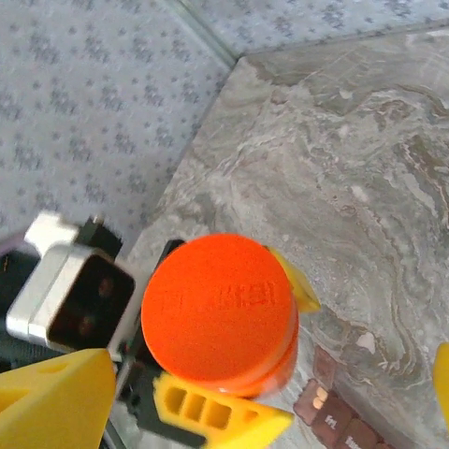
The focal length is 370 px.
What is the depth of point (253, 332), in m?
0.105
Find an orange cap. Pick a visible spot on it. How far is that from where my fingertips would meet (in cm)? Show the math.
Where the fingertips would meet: pixel (273, 363), depth: about 9.3 cm
Orange cap: pixel (219, 311), depth: about 11.0 cm
Forward = object depth - fingertip depth = 11.0 - 9.3 = 1.7 cm
Right of the fingertips: about -1.6 cm
Down from the fingertips: about -1.0 cm
Distance = sqrt(forward^2 + right^2 + down^2) = sqrt(1.7^2 + (-1.6)^2 + (-1.0)^2) = 2.5 cm
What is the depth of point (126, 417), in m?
0.532
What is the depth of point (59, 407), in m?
0.071
